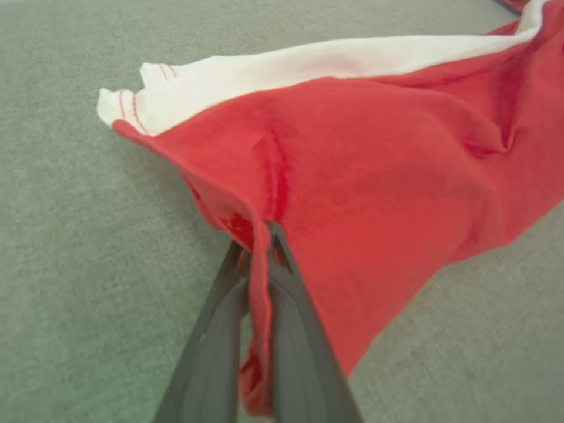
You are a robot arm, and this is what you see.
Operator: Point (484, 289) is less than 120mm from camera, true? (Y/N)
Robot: N
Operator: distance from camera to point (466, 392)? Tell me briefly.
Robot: From the lens, point (466, 392) is about 136mm away.
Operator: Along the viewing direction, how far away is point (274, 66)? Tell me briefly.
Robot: The camera is separated from point (274, 66) by 147mm.
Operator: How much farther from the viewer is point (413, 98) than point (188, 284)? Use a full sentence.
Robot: How much farther point (413, 98) is than point (188, 284) from the camera: 31mm.
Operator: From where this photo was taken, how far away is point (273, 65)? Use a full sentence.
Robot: The distance between the camera and point (273, 65) comes out to 147mm.
